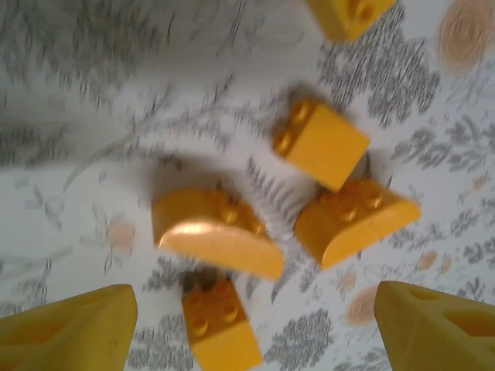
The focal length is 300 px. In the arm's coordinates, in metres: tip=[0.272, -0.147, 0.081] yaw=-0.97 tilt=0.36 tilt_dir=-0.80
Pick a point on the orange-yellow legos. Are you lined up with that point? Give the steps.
Orange-yellow legos: at (219, 243)
Going straight down, the gripper lands at: (224, 236)
Error right in the image ≈ -0.003 m
Error up in the image ≈ -0.003 m
Image right, in the arm's axes = (cos(yaw), sin(yaw)) = (cos(-0.97), sin(-0.97)) = (0.565, -0.825)
Image up, in the arm's axes = (-sin(yaw), cos(yaw)) = (0.825, 0.565)
Move = error right × image right + error up × image up = -0.003 × (0.565, -0.825) + (-0.003) × (0.825, 0.565) = (-0.004, 0.001) m
Goal = tip + move = (0.272, -0.147) + (-0.004, 0.001) = (0.268, -0.146) m
Distance to move = √((-0.004)² + 0.001²) = 0.004 m
Lined up (within 0.02 m)? 0.004 < 0.02, so yes
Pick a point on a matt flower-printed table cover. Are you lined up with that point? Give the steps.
Matt flower-printed table cover: at (93, 77)
Going straight down, the gripper lands at: (224, 236)
Error right in the image ≈ -0.041 m
Error up in the image ≈ 0.063 m
Image right, in the arm's axes = (cos(yaw), sin(yaw)) = (cos(-0.97), sin(-0.97)) = (0.565, -0.825)
Image up, in the arm's axes = (-sin(yaw), cos(yaw)) = (0.825, 0.565)
Move = error right × image right + error up × image up = -0.041 × (0.565, -0.825) + 0.063 × (0.825, 0.565) = (0.029, 0.069) m
Goal = tip + move = (0.272, -0.147) + (0.029, 0.069) = (0.301, -0.078) m
Distance to move = √(0.029² + 0.069²) = 0.075 m
Lined up (within 0.02 m)? 0.075 ≥ 0.02, so no
